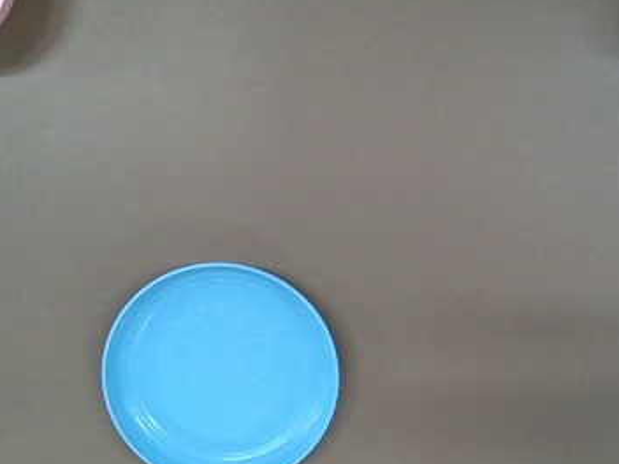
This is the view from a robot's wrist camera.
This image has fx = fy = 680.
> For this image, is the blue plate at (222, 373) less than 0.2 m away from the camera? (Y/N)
N
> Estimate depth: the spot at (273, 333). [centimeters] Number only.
58.4
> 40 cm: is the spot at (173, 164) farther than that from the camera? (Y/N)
Y
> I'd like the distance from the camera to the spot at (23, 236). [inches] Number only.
22.9
